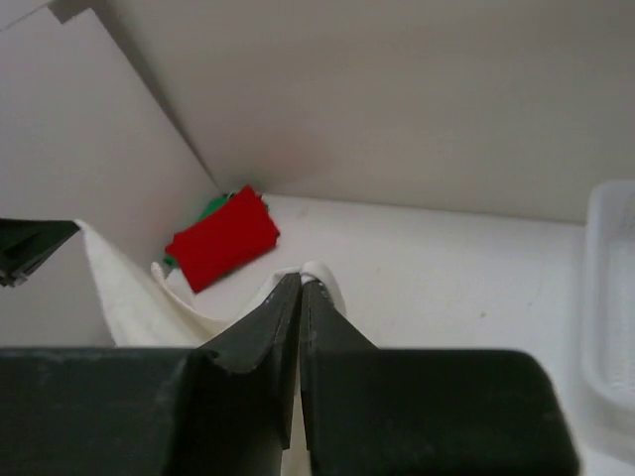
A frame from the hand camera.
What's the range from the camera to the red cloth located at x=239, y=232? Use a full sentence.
From the viewpoint of this photo, the red cloth located at x=239, y=232 is 900 millimeters away.
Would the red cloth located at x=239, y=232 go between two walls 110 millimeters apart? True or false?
false
